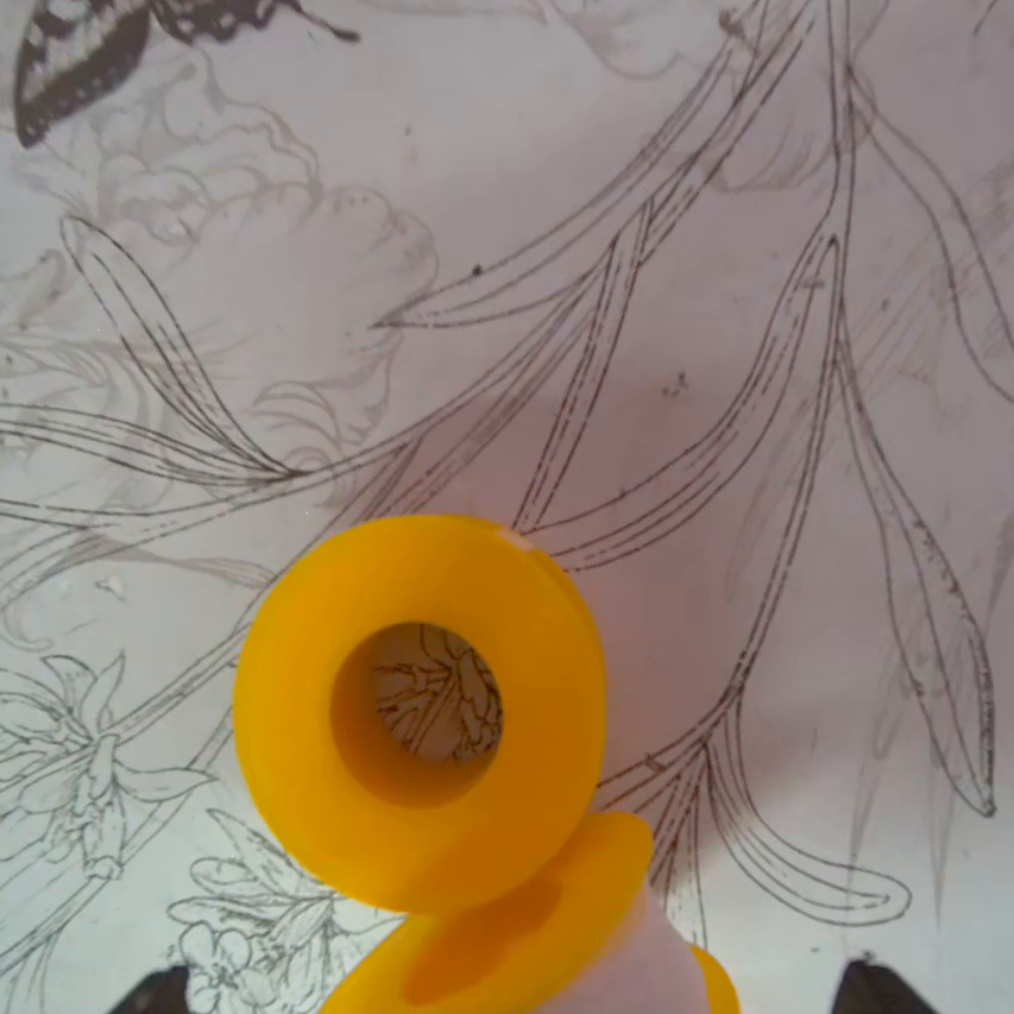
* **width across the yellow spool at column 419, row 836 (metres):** 0.058
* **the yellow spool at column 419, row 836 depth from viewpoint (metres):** 0.124
